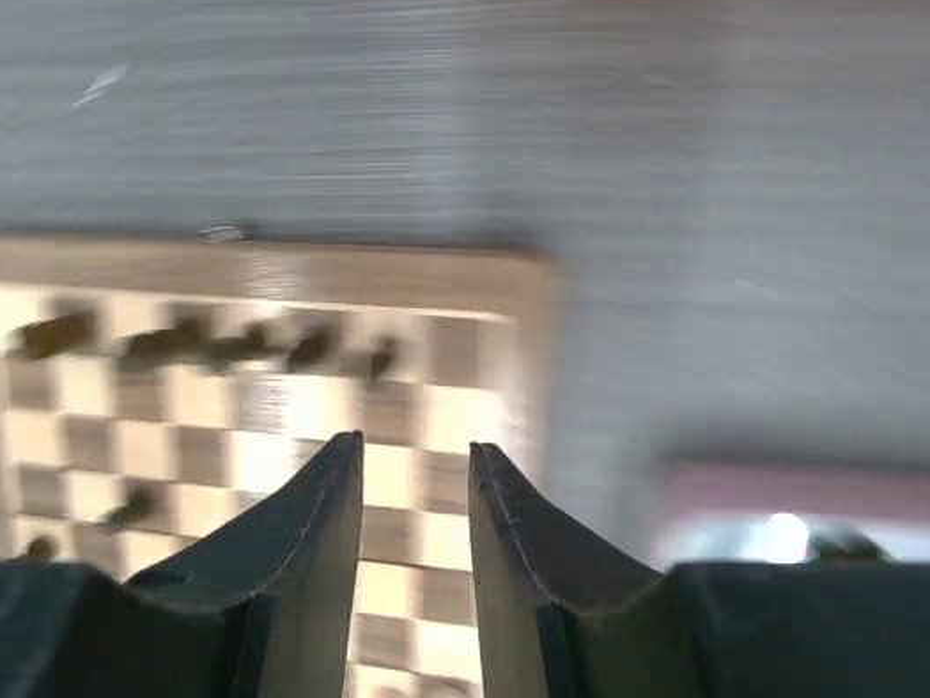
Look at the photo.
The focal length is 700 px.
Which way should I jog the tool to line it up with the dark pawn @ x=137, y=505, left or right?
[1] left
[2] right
[1]
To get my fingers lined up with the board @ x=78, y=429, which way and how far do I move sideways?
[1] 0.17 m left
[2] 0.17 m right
[1]
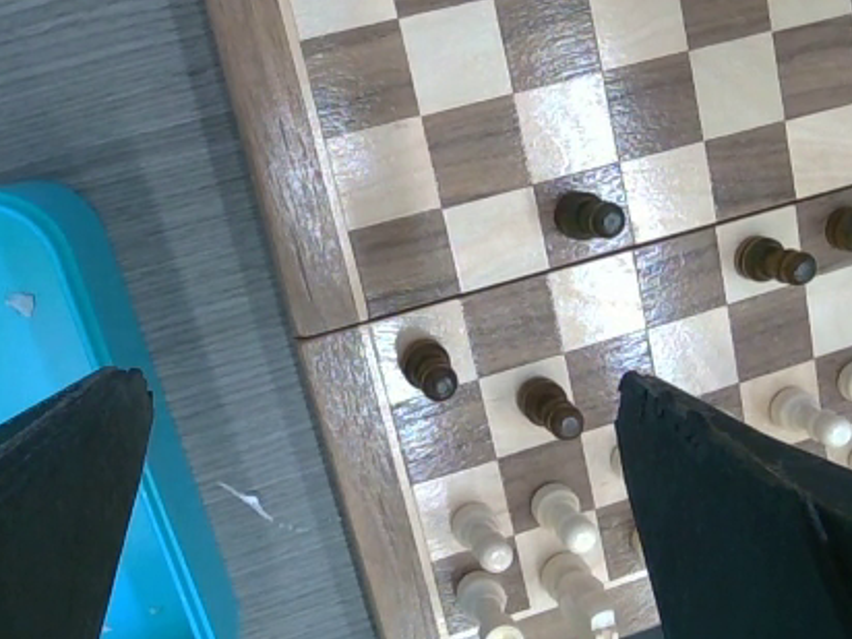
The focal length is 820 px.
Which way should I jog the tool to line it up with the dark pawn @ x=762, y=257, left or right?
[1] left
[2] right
[2]
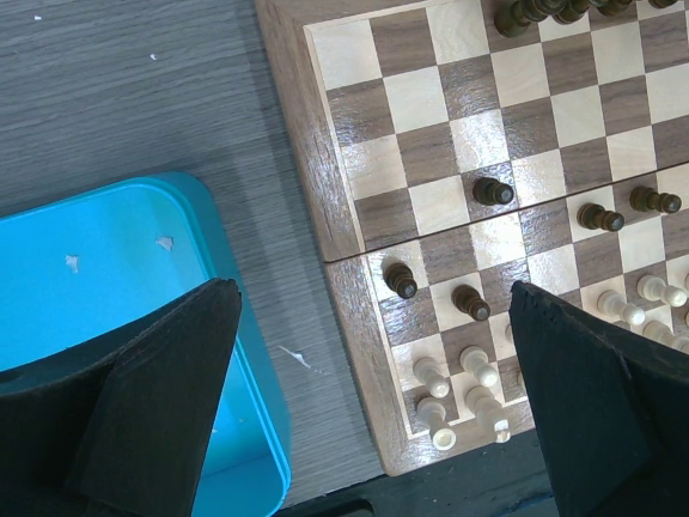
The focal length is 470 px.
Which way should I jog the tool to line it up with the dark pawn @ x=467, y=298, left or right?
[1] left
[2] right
[2]
